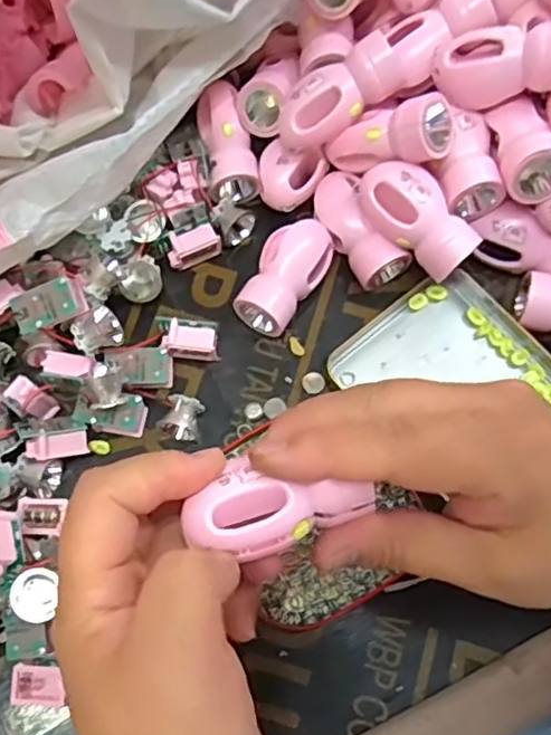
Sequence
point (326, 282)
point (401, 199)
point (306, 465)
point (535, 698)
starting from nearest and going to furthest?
point (306, 465) < point (535, 698) < point (401, 199) < point (326, 282)

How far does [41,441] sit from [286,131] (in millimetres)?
205

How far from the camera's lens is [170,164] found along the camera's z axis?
0.380 meters

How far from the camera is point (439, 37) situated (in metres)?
0.371

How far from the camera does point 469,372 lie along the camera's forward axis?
1.218 feet

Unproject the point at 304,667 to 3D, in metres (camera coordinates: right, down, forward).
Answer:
(0.014, 0.146, 0.315)

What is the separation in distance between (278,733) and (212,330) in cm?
20.1

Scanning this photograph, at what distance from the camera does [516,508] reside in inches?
8.52

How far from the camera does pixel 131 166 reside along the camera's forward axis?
1.145ft

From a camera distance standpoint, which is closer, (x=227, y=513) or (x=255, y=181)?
(x=227, y=513)

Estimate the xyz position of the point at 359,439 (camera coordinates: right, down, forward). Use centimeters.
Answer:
(2.7, 2.3, 21.6)

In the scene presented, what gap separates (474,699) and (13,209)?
0.331m

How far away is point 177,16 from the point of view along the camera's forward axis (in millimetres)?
328

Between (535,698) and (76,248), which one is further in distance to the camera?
(76,248)

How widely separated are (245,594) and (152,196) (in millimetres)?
226

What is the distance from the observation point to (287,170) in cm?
38.0

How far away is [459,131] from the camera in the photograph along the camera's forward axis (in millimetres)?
361

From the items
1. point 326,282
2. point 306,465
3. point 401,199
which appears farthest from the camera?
point 326,282

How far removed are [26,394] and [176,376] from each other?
0.078 metres

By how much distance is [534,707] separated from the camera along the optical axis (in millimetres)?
300

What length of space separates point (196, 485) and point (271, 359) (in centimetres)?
15.5

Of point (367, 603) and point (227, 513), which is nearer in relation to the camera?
point (227, 513)

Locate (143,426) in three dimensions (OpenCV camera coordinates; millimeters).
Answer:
(-70, 31, 351)
